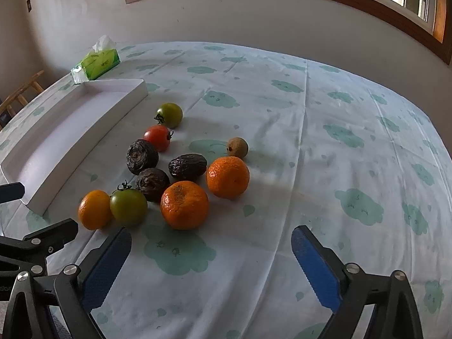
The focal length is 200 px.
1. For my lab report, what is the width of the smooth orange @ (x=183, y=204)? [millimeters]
approx. 40 millimeters
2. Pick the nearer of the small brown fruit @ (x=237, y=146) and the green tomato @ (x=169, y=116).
the small brown fruit
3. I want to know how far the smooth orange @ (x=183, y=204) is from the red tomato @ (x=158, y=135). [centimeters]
approx. 10.3 centimeters
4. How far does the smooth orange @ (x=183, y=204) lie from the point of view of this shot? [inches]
approx. 6.0 inches
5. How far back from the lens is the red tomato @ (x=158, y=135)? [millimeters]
approx. 220 millimeters
